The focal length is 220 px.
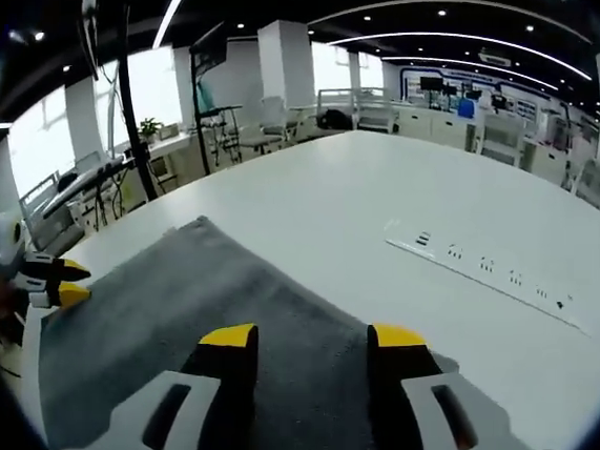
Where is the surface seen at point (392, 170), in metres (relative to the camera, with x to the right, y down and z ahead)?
(0.188, -0.111, 0.419)

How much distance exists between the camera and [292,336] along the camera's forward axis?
151mm

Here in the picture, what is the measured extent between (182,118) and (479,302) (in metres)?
4.90

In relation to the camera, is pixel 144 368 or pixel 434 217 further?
pixel 434 217

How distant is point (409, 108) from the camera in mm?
2043

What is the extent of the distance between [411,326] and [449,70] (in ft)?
23.96

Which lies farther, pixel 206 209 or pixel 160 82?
pixel 160 82

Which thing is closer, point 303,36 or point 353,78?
point 303,36

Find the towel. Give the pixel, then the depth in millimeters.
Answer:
[189, 298], 189 millimeters

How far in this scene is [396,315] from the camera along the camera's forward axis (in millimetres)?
156

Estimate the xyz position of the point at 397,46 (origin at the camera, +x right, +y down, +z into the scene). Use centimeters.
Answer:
(270.7, -505.4, 431.4)

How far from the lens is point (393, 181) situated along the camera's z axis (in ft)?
1.23

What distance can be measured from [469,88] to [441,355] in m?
6.03

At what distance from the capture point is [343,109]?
2393mm

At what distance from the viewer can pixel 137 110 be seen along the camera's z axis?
2.97 meters

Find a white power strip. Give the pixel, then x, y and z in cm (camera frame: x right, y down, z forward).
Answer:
[483, 266], at (19.8, 4.5, 17.7)

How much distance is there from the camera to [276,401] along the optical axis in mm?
108

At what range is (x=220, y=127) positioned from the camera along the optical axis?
73.49 inches

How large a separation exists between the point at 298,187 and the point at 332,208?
9.6 cm
